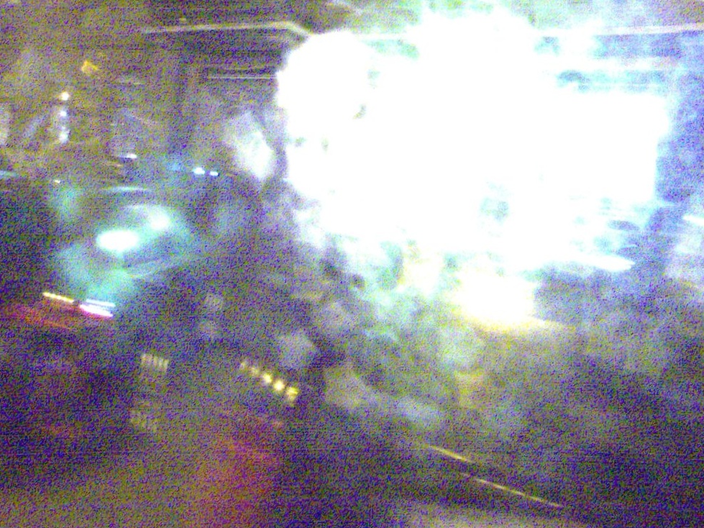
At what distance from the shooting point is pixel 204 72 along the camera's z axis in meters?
14.8

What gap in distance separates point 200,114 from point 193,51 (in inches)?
49.1

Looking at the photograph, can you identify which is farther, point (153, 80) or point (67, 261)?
point (153, 80)

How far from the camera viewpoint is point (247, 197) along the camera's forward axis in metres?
9.74

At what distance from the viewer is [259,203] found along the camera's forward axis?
31.4 ft

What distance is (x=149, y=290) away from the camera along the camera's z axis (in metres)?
4.12

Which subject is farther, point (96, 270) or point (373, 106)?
point (373, 106)

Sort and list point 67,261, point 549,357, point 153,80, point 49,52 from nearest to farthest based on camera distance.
1. point 67,261
2. point 549,357
3. point 153,80
4. point 49,52

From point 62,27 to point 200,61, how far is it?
524 cm

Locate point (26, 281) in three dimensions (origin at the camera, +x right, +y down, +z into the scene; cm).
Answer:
(-154, 8, 335)

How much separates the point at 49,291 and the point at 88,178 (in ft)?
28.4

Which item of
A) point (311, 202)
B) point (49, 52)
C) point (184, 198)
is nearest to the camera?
point (311, 202)

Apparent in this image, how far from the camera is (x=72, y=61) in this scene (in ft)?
56.4

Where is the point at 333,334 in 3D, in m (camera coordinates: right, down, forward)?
(-0.12, 0.42, 4.42)

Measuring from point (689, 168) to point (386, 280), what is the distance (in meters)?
9.51

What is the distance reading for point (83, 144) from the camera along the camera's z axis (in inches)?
666

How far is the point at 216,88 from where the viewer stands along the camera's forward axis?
1521 centimetres

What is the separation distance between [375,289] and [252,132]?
12.9 metres

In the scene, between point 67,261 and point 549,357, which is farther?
point 549,357

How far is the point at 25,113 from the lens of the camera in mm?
18148

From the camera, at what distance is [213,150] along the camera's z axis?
15286 mm

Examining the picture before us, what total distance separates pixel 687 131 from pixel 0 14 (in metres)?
17.3

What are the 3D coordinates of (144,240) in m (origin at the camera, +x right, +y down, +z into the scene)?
(-1.30, -0.14, 4.39)
